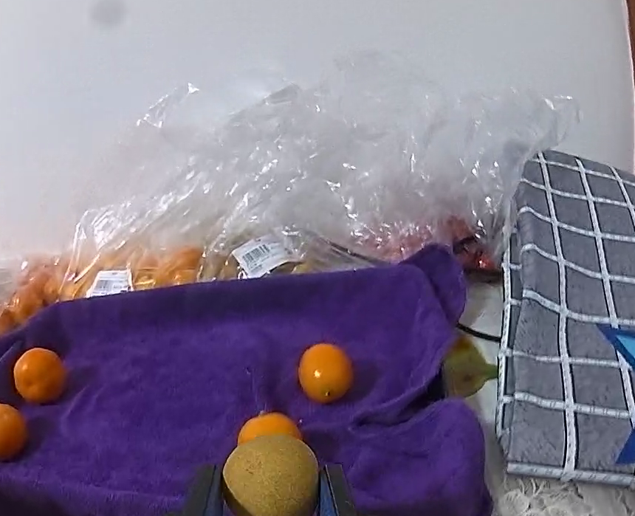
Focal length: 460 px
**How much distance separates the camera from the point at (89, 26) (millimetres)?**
427 mm

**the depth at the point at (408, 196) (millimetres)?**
362 mm

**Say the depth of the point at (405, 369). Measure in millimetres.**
275 mm

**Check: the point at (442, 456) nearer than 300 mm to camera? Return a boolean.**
true

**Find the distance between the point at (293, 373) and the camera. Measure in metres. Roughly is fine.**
0.28 m

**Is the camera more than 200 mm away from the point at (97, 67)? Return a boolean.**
true

